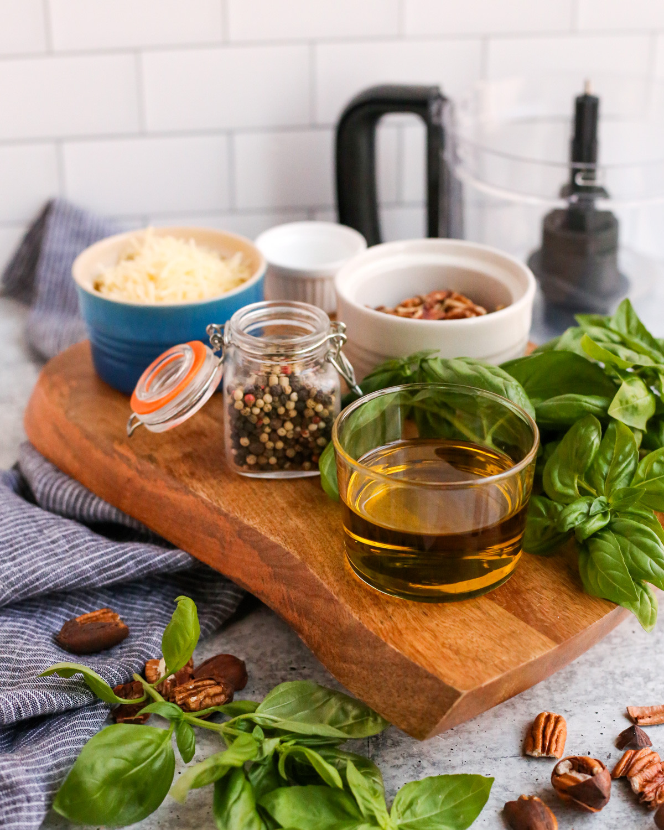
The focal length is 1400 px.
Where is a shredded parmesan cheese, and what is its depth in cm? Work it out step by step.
Pixel: (169, 271)
Endpoints: (94, 278), (249, 270)
Span in the image = √((249 − 94)² + (278 − 270)²) = 155 px
Physical span ≈ 8.3 cm
Distance = focal length × physical span ÷ span in the image = 1400 × 8.3 ÷ 155 = 75.0 cm
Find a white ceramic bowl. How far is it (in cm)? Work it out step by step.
Pixel: (424, 277)
Endpoints: (338, 304), (534, 297)
Span in the image = √((534 − 338)² + (304 − 297)²) = 196 px
Physical span ≈ 10.3 cm
Distance = focal length × physical span ÷ span in the image = 1400 × 10.3 ÷ 196 = 73.6 cm
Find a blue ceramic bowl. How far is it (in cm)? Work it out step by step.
Pixel: (161, 320)
Endpoints: (89, 337), (262, 255)
Span in the image = √((262 − 89)² + (337 − 255)²) = 191 px
Physical span ≈ 10.1 cm
Distance = focal length × physical span ÷ span in the image = 1400 × 10.1 ÷ 191 = 74.0 cm
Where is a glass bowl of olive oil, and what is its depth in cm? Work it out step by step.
Pixel: (435, 488)
Endpoints: (433, 601), (436, 383)
Span in the image = √((436 − 433)² + (601 − 383)²) = 218 px
Physical span ≈ 9.4 cm
Distance = focal length × physical span ÷ span in the image = 1400 × 9.4 ÷ 218 = 60.4 cm
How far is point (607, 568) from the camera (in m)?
0.605
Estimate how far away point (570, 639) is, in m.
0.595
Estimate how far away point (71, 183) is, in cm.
95.5
